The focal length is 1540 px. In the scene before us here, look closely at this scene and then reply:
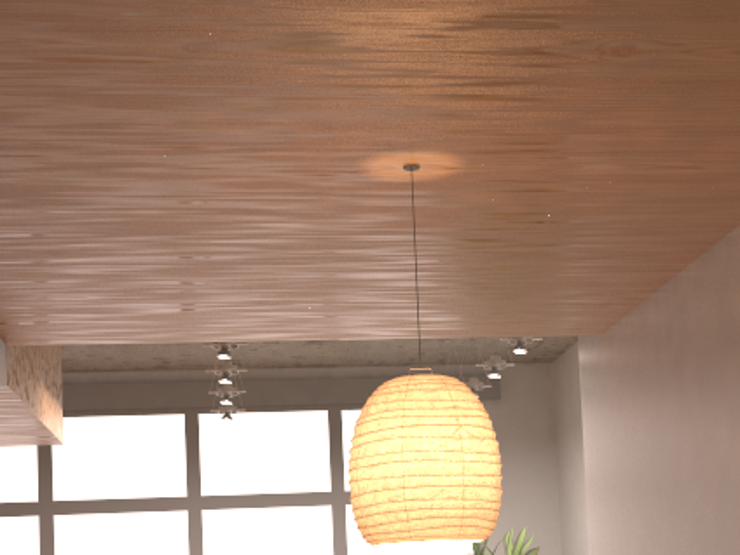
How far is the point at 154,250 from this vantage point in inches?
202

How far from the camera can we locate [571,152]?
4214mm

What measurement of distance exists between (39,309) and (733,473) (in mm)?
2689

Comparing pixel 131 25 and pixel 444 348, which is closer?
pixel 131 25

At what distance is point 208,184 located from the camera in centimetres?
441

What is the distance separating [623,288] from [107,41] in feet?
10.0

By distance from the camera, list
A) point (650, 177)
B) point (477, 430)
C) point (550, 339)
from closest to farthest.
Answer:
1. point (477, 430)
2. point (650, 177)
3. point (550, 339)

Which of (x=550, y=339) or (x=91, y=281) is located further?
(x=550, y=339)

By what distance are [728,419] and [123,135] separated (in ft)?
7.56

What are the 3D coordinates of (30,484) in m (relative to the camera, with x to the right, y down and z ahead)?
(-2.37, 1.45, 10.90)

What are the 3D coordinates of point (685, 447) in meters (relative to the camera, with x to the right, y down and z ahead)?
(1.17, 0.62, 5.63)

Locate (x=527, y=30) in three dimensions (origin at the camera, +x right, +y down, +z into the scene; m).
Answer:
(0.34, -0.52, 3.35)

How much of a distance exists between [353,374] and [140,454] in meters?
1.62

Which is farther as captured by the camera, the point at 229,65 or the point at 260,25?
the point at 229,65

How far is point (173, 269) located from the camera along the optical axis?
5416mm

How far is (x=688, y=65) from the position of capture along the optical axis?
358 centimetres

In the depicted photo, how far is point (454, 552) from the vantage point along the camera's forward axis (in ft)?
36.2

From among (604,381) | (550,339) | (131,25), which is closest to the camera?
(131,25)

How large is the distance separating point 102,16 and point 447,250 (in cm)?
222

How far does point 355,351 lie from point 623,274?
508 cm

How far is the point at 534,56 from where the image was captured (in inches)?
138

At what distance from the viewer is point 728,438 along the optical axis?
513 centimetres

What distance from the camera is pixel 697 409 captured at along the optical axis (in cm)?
548
